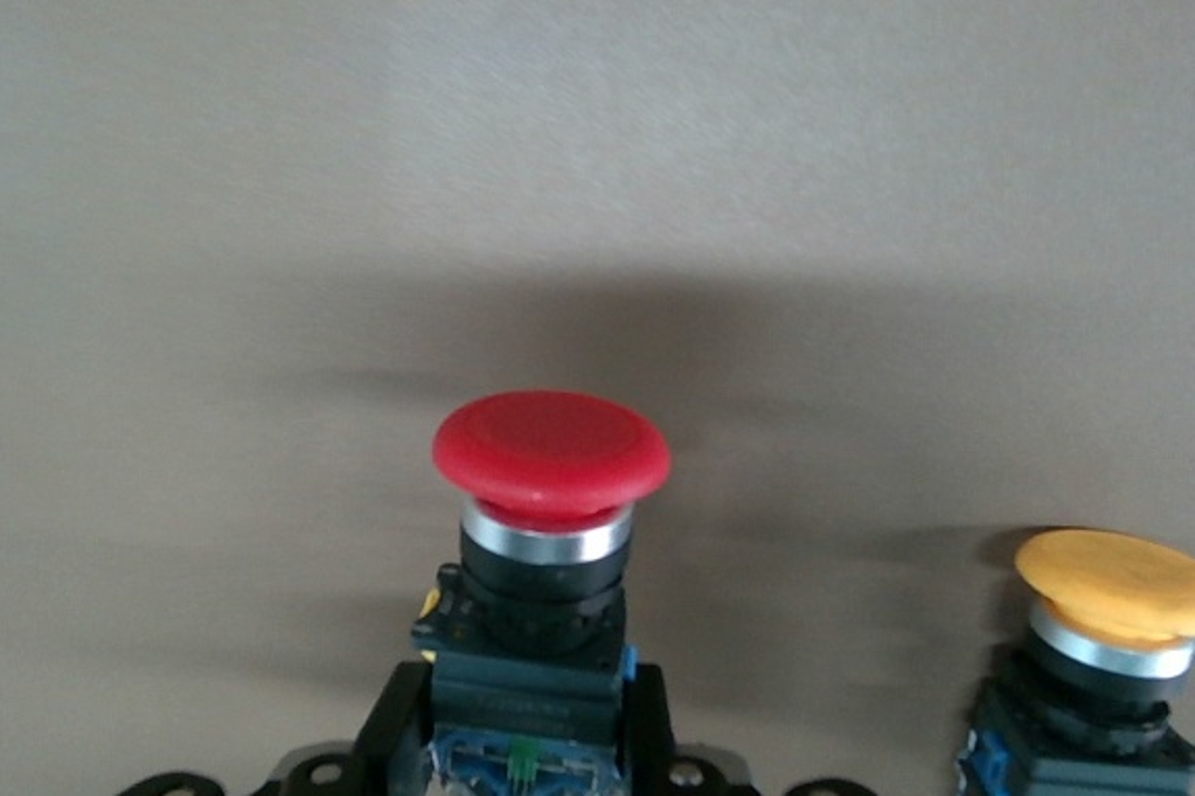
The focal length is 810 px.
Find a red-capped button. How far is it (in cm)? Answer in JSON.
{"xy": [560, 458], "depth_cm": 12.9}
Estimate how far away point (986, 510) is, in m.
0.181
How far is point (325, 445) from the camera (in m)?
0.191
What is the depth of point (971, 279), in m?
0.169
